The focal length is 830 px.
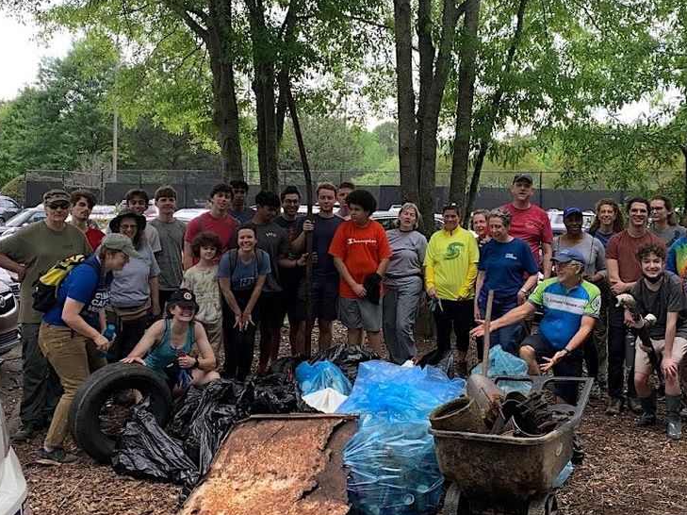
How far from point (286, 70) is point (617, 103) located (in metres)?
4.00

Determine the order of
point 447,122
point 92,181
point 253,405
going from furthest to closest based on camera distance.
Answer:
point 92,181, point 447,122, point 253,405

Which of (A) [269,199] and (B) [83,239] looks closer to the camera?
(B) [83,239]

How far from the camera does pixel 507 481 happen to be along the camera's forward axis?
433cm

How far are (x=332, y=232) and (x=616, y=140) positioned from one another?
3.47 m

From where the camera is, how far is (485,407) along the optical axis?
4465 mm

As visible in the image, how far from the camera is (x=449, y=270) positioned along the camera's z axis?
25.3ft

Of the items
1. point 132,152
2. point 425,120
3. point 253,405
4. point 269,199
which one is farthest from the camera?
point 132,152

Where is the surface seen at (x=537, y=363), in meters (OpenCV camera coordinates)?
(1.53, 0.84, 6.46)

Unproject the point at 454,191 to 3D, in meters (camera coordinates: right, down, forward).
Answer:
(1.40, -0.84, 10.29)

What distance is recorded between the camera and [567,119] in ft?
31.0

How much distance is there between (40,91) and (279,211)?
5562 centimetres

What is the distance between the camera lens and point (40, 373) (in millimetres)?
6528

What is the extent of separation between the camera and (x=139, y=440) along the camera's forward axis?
5747mm

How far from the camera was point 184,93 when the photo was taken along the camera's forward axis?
46.7 ft

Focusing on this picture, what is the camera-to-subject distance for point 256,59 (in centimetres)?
956

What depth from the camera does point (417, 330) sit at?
9965 millimetres

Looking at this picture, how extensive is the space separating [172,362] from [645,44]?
20.9ft

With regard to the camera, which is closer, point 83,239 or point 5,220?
point 83,239

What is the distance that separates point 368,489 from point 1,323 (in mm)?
5104

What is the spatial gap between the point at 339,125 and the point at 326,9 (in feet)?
120

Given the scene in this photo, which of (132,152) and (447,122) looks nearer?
(447,122)

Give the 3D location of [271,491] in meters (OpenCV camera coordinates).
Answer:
(-0.40, 1.35, 4.91)
